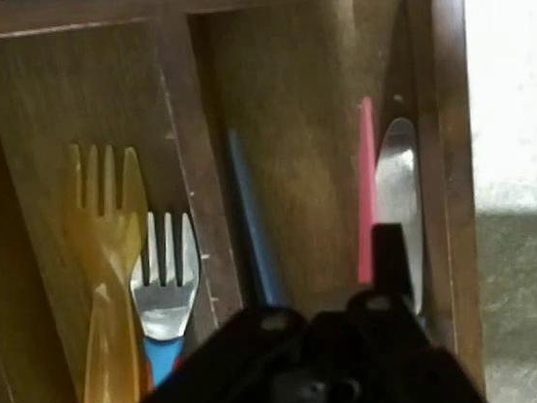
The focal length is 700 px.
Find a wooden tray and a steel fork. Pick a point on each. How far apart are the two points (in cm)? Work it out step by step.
Wooden tray: pixel (448, 43), depth: about 18.0 cm
Steel fork: pixel (166, 306), depth: about 24.5 cm
Difference in the image plane: about 11.9 cm
Depth difference = 24.5 - 18.0 = 6.5 cm
Distance = sqrt(difference in the image plane^2 + depth difference^2) = sqrt(11.9^2 + 6.5^2) = 13.6 cm
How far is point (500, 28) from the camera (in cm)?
90.9
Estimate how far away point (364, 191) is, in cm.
22.9
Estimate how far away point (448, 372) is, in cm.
9.8
